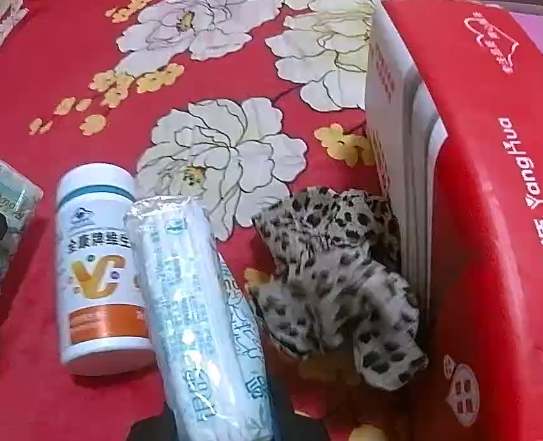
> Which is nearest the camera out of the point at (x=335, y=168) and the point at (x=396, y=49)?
The point at (x=396, y=49).
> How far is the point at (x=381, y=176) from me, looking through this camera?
18.2 centimeters.
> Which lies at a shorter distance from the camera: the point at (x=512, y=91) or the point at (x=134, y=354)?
The point at (x=512, y=91).
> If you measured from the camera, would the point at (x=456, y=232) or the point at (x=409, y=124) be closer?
The point at (x=456, y=232).
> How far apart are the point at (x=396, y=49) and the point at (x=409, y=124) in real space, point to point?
3.1 centimeters.
